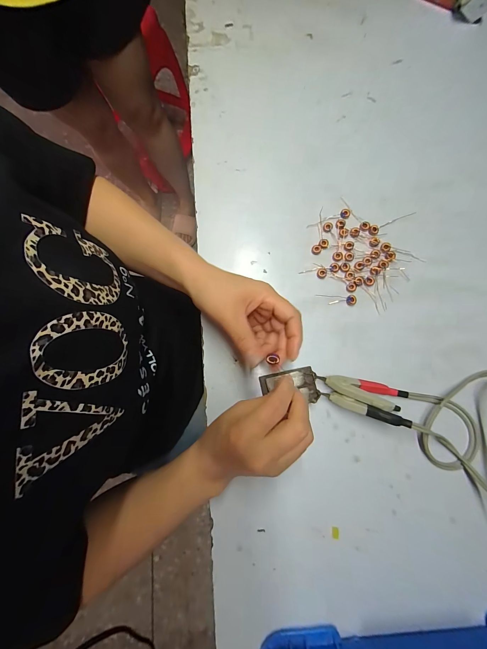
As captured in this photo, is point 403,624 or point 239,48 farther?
point 239,48

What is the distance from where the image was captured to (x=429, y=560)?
0.28 m

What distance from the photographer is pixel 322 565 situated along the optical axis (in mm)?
281

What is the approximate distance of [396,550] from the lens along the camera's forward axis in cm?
27.9

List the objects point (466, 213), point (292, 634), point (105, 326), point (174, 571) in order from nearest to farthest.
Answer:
point (105, 326)
point (292, 634)
point (466, 213)
point (174, 571)

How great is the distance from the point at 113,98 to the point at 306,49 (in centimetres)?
50.6

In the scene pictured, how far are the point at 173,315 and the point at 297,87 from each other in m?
0.42

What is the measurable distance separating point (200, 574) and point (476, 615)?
0.97 metres

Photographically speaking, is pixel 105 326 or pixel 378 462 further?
pixel 378 462

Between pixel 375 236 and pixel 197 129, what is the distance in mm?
315

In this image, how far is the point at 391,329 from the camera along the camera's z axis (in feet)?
1.08

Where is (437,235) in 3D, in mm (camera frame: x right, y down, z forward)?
(272, -125, 356)

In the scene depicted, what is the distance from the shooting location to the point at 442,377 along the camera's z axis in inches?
12.39

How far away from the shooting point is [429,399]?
310 millimetres

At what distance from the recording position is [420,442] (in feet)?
0.99

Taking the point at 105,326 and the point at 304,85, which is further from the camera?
the point at 304,85

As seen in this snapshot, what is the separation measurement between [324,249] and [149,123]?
70.3cm

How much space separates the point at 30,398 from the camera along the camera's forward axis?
0.536ft

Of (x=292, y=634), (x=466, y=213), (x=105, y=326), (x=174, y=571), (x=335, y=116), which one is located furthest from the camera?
(x=174, y=571)

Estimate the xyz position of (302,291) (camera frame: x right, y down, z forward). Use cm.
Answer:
(7.9, -4.4, 34.1)

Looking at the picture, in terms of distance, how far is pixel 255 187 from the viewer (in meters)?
0.38

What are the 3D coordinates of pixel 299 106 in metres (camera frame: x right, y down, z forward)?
(0.090, -0.349, 0.408)

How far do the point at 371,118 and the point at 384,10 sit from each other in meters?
0.23
